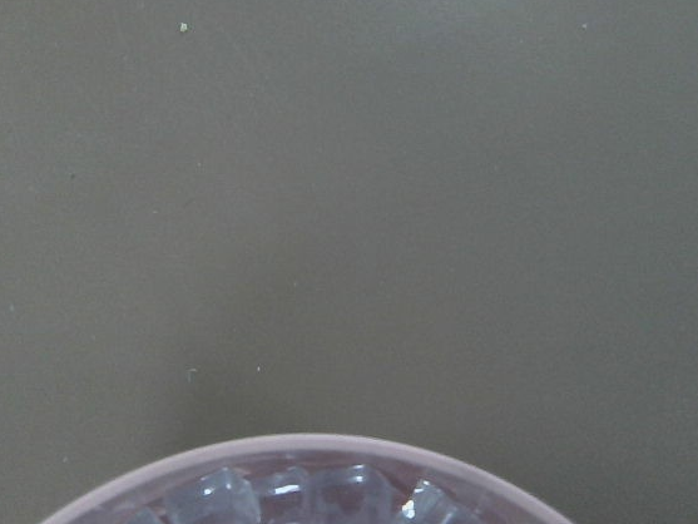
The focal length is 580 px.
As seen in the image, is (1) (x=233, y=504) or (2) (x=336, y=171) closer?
(1) (x=233, y=504)

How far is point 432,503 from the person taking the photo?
0.638 feet

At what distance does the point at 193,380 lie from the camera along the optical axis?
0.759 ft

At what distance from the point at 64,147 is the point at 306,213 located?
0.344 ft

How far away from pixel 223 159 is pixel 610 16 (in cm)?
18.6

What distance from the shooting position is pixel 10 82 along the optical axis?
0.814ft

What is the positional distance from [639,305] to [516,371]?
2.36 inches

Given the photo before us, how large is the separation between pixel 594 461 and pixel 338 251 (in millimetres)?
133

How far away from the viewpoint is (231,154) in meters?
0.247

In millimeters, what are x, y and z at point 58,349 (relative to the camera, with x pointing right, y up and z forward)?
(-115, -34, 231)

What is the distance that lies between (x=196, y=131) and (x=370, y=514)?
6.52 inches

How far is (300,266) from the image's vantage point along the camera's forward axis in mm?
240

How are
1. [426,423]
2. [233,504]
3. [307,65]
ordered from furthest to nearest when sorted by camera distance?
[307,65] > [426,423] > [233,504]

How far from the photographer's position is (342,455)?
0.668 feet

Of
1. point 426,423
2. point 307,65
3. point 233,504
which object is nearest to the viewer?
point 233,504

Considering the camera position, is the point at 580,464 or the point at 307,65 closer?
the point at 580,464

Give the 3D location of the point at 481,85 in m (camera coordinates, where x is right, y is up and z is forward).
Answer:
(0.059, 0.078, 0.256)

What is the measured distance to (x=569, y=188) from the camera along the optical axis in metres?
0.250

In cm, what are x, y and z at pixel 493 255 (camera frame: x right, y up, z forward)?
(6.0, 0.3, 24.4)

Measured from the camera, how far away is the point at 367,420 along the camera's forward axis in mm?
231

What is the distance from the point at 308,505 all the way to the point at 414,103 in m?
0.166

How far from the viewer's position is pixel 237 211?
243mm
